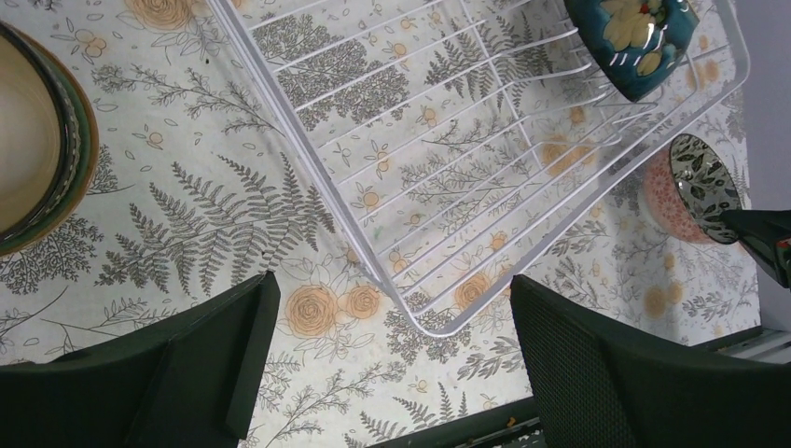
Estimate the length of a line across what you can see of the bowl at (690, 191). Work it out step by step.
Physical size ≈ 10.5 cm
Edge pixels: (691, 242), (694, 135)
Size in the image = √((694 - 691)² + (242 - 135)²) = 107 px
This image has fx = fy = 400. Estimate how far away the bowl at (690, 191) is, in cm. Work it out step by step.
Depth = focal length × physical size / size in the image = 400 × 10.5 / 107 = 39.3 cm
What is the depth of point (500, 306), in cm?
37.5
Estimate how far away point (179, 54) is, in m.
0.271
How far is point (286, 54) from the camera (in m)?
0.301
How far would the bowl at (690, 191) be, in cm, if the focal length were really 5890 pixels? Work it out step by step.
Depth = focal length × physical size / size in the image = 5890 × 10.5 / 107 = 578.0 cm
